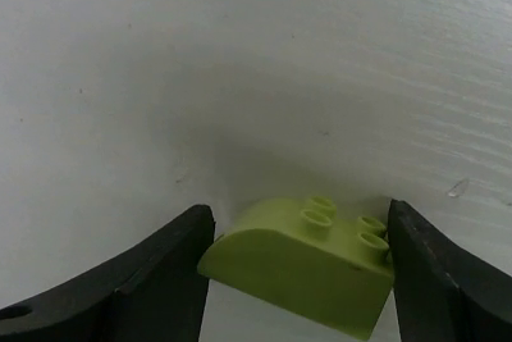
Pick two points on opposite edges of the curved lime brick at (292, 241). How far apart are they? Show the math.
True span ≈ 4.3 cm
Edges: (237, 220), (393, 281)
Apparent span = √((393 - 237)² + (281 - 220)²) = 168 px
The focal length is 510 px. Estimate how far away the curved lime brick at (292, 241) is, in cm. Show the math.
Depth = focal length × true span / apparent span = 510 × 4.3 / 168 = 13.1 cm
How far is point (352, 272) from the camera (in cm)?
12.3
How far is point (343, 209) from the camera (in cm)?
15.6
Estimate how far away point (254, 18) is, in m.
0.148
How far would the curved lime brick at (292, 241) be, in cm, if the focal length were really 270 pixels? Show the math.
Depth = focal length × true span / apparent span = 270 × 4.3 / 168 = 6.9 cm
